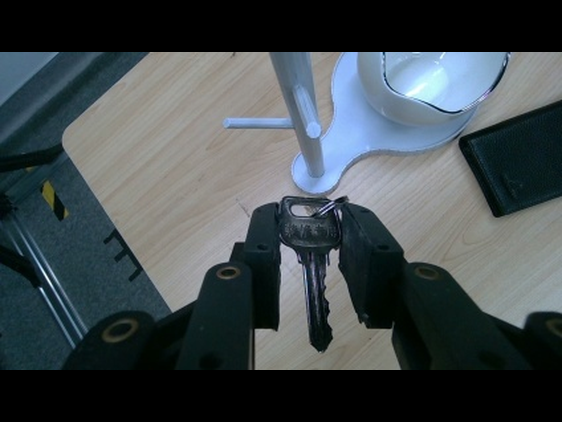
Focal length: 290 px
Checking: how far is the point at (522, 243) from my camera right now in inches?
approx. 11.6 inches
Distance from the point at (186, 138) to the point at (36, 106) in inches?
approx. 50.0 inches
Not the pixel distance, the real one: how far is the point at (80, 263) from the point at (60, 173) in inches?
approx. 15.6 inches
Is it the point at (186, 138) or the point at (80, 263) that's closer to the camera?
the point at (186, 138)
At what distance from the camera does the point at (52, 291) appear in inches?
approx. 44.0 inches
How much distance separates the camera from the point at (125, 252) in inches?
approx. 42.4 inches
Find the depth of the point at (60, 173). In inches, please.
approx. 46.9 inches
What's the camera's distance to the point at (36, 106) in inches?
approx. 47.4 inches
